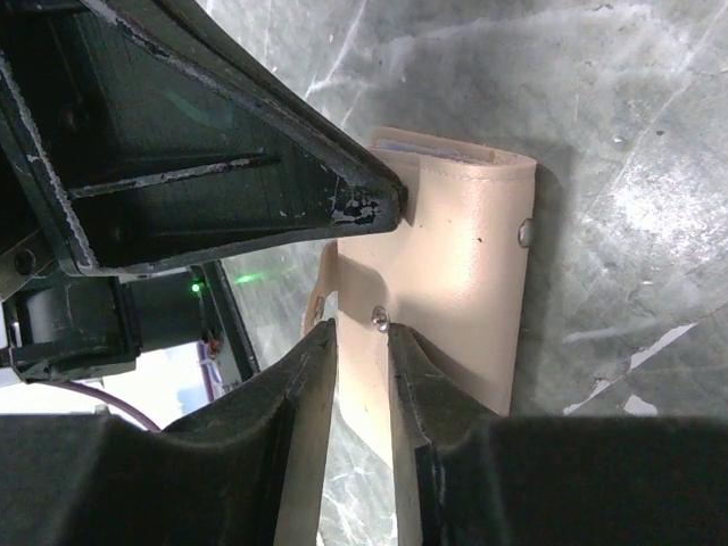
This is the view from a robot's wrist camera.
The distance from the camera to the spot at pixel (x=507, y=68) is 11.8 centimetres.
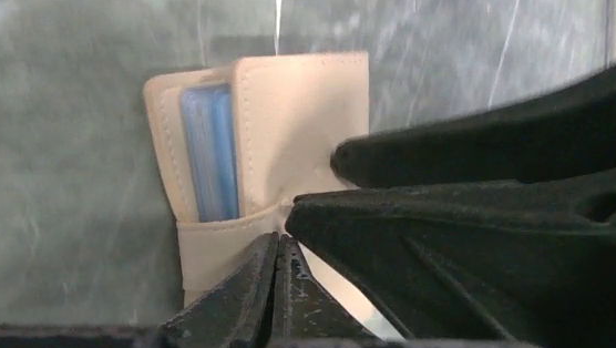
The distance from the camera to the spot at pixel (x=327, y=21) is 18.1 centimetres.
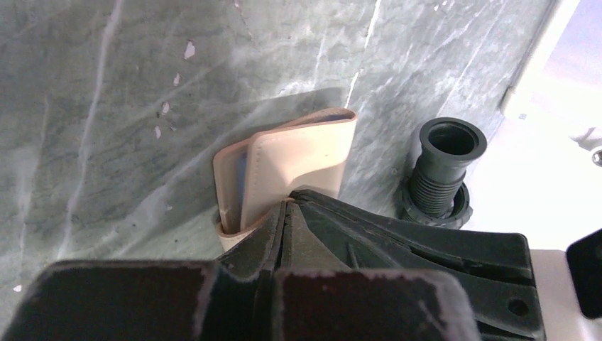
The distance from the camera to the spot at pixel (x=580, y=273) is 14.5 centimetres.
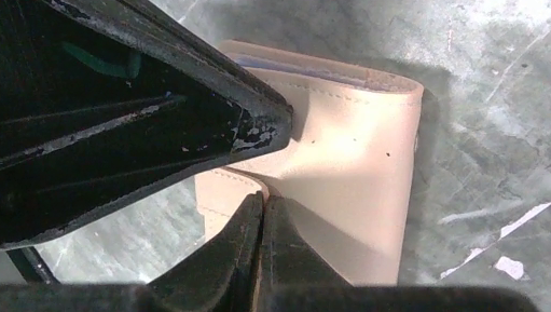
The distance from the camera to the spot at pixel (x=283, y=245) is 9.9 centimetres.
